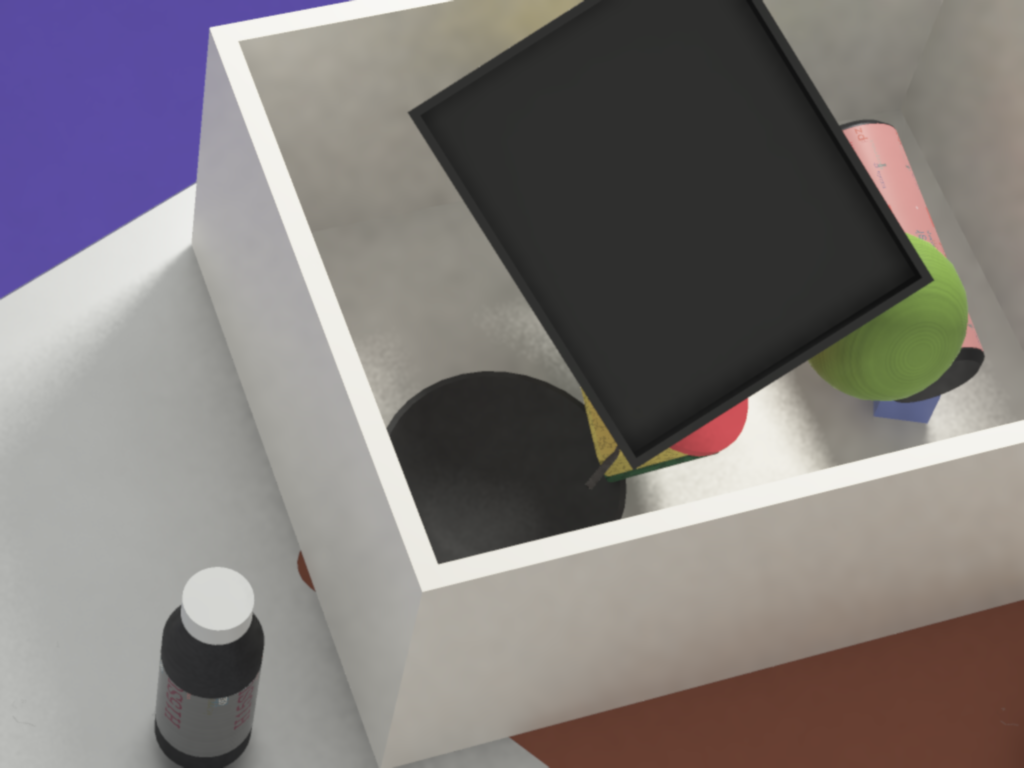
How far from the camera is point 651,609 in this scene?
1.319m

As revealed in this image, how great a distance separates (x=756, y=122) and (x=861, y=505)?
17.5 cm

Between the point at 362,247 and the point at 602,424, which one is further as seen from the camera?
the point at 362,247

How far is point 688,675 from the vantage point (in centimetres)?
139.7

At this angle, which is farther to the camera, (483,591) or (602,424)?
(602,424)

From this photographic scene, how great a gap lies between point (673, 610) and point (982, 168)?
0.341m

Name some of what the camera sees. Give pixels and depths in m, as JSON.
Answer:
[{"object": "bowl", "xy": [500, 463], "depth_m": 1.454}, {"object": "bottle", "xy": [209, 671], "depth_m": 1.278}]

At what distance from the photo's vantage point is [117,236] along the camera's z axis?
150.3 cm

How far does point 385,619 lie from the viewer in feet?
4.246

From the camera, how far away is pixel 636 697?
1398 millimetres

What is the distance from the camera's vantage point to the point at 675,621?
52.71 inches

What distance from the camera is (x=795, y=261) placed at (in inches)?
52.53

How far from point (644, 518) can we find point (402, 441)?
8.15 inches

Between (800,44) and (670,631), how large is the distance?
34.3cm

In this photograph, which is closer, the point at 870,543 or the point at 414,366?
the point at 870,543

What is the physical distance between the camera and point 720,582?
1.320 m

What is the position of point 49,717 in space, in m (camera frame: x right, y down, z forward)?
(-0.208, 0.150, 1.358)

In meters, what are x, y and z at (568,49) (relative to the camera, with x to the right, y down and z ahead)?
(0.025, -0.146, 1.321)
